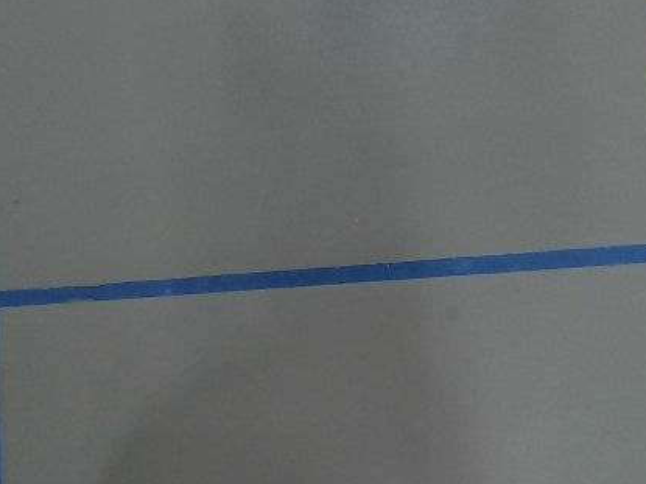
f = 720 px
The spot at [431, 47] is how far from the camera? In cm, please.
39.7
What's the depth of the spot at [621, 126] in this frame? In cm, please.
38.0
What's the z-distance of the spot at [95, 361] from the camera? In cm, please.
43.1
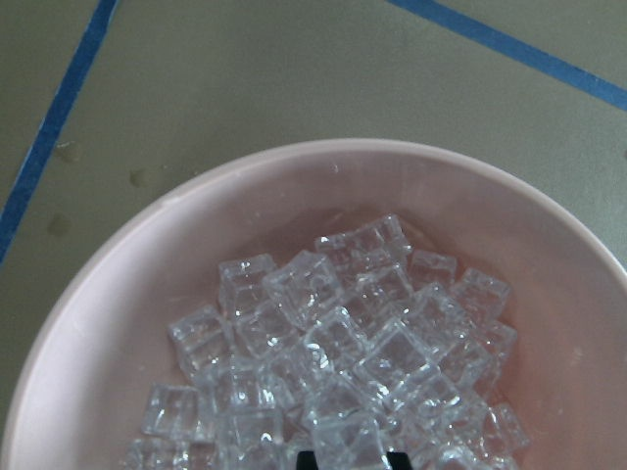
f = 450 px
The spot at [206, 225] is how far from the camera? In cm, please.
15.2
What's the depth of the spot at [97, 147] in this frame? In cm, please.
22.3
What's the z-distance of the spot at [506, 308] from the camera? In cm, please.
19.1
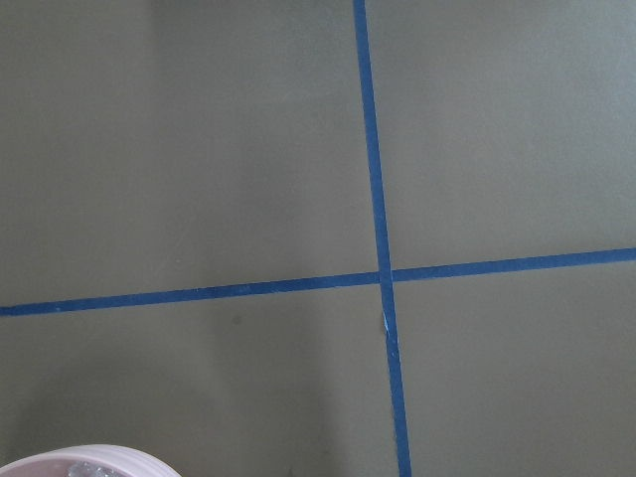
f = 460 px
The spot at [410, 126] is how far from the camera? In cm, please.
39.3
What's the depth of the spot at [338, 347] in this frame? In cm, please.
38.5
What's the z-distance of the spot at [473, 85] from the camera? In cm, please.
39.1
